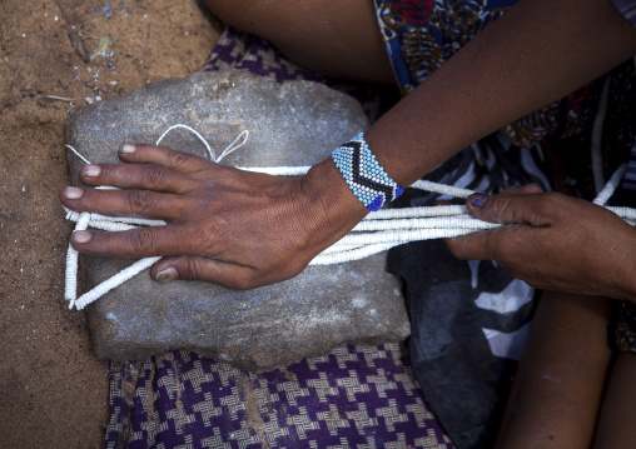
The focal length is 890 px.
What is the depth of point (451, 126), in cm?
55.8
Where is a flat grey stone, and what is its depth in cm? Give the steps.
Location: (214, 305)
Opposite edges: (177, 80), (289, 363)
Apparent span = √((289 - 177)² + (363 - 80)²) = 304 px
Actual span ≈ 21.6 cm
Distance from the camera = focal length · actual span / apparent span = 890 · 21.6 / 304 = 63.2 cm
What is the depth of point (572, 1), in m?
0.506
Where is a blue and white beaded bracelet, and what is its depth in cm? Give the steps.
Location: (364, 174)
Opposite edges: (343, 144), (384, 201)
Apparent span = √((384 - 343)² + (201 - 144)²) = 70 px
Actual span ≈ 4.6 cm
Distance from the camera = focal length · actual span / apparent span = 890 · 4.6 / 70 = 58.5 cm
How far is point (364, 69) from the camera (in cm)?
72.2
